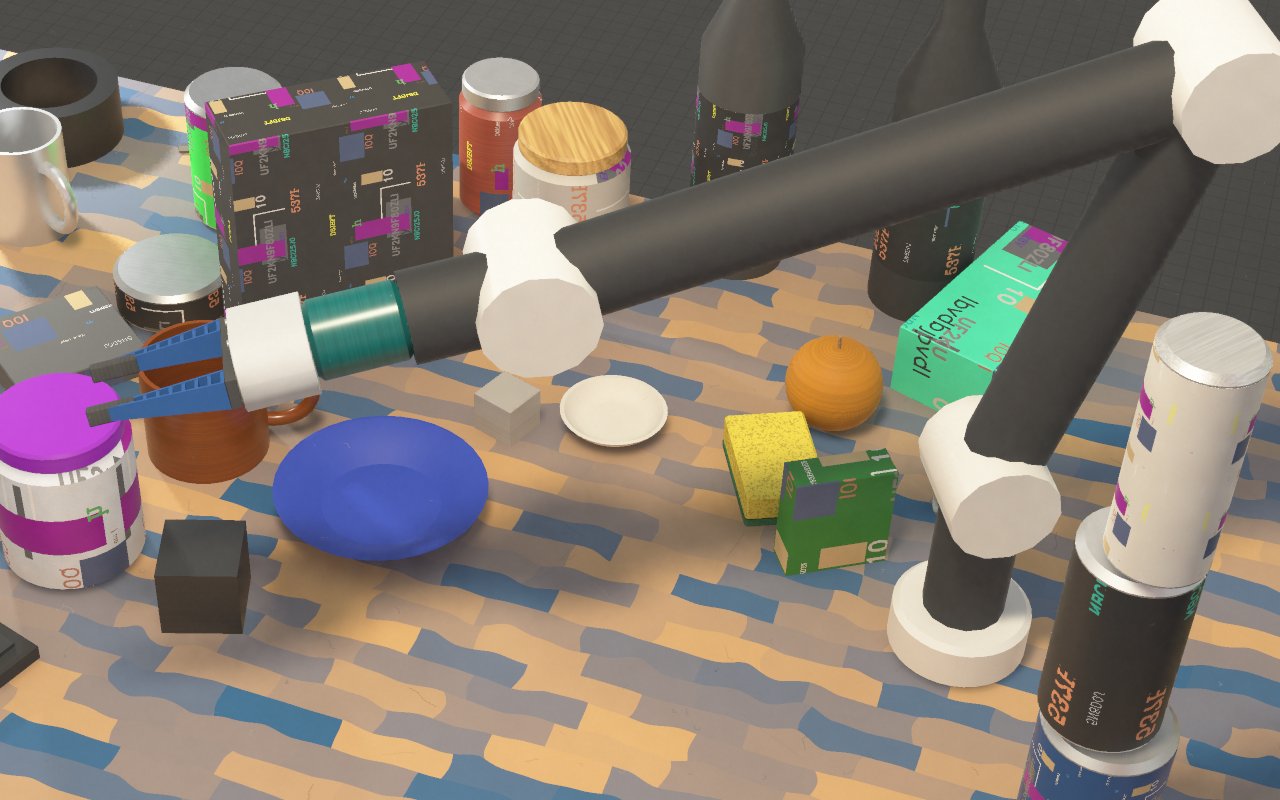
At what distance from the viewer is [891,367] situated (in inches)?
62.79

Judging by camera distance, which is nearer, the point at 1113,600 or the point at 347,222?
the point at 1113,600

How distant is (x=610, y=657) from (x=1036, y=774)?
12.08 inches

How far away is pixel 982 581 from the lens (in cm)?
131.6

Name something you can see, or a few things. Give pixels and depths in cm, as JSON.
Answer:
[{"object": "box", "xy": [64, 338], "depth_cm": 153.6}]

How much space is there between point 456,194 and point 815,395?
15.49 inches

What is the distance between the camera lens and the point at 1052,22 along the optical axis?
3.750 m

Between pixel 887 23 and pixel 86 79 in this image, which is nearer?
pixel 86 79

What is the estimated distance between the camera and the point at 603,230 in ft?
3.759

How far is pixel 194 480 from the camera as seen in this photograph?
146.0cm

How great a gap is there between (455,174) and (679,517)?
1.424ft

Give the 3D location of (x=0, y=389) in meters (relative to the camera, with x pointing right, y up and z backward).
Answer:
(-0.450, 0.007, -1.526)

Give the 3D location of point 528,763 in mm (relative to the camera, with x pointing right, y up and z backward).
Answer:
(-66, -216, -1290)

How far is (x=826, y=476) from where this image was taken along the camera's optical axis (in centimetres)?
138.0

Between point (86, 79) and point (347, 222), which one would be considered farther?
point (86, 79)

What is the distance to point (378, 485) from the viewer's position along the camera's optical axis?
57.63 inches

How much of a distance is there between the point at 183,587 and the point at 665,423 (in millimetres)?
374

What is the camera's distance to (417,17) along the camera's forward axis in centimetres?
365.8
